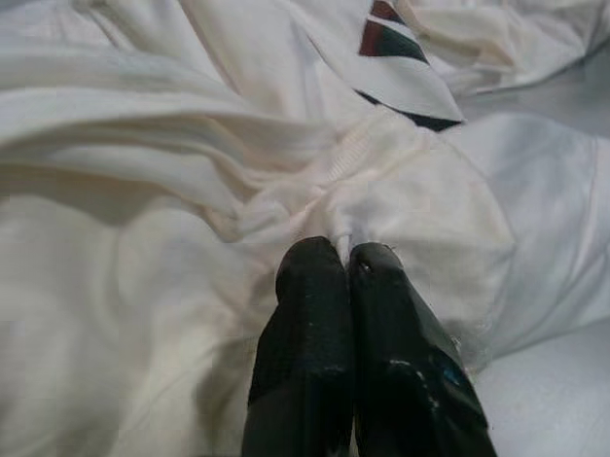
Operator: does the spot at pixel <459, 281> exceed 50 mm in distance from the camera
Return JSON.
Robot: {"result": true}
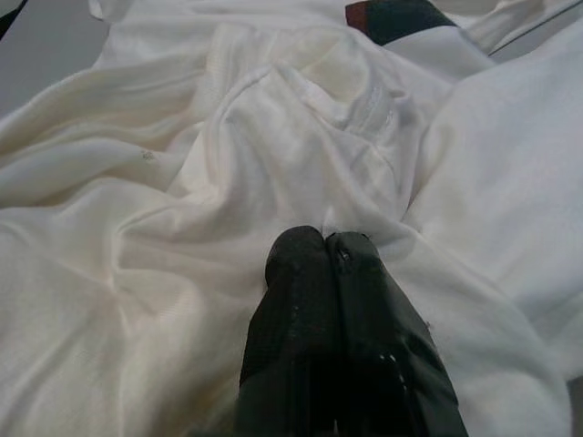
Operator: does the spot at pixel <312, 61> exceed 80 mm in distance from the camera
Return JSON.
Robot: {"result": true}
